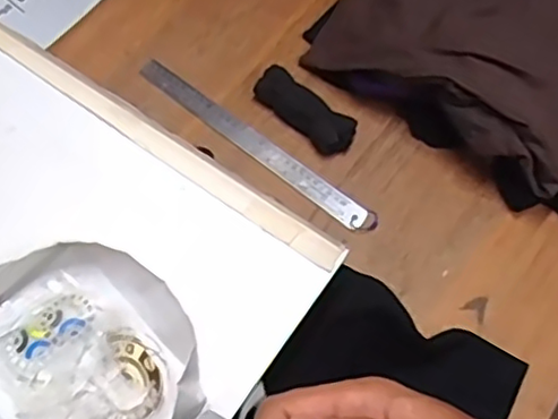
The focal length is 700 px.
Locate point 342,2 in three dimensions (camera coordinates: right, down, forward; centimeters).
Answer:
(7.8, -25.6, 87.0)

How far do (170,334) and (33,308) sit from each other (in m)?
0.11

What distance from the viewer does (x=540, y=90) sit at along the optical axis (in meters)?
0.76

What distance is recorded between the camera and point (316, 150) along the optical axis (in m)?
0.81

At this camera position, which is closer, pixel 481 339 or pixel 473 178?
pixel 481 339

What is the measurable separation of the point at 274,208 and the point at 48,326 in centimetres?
20.4

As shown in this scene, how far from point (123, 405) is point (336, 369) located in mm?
206

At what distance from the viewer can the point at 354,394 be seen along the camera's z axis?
1.001ft

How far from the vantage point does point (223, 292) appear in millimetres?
567

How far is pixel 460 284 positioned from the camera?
0.74 metres

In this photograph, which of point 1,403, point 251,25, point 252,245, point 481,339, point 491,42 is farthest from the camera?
point 251,25

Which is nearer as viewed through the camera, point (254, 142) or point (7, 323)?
point (7, 323)

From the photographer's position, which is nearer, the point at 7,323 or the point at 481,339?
the point at 7,323

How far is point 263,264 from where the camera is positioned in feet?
1.88

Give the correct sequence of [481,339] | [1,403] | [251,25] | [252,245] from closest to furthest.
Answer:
[1,403] < [252,245] < [481,339] < [251,25]

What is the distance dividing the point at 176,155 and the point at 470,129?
12.65 inches

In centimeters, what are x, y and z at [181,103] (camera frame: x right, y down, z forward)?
(-11.6, -12.6, 83.0)

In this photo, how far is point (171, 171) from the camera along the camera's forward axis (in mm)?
600

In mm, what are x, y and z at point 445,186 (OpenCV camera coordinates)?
(186, -26, 790)

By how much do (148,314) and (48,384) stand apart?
0.291ft

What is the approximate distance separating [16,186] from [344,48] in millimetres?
405

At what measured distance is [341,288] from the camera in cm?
66.3

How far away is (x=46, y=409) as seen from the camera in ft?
1.67
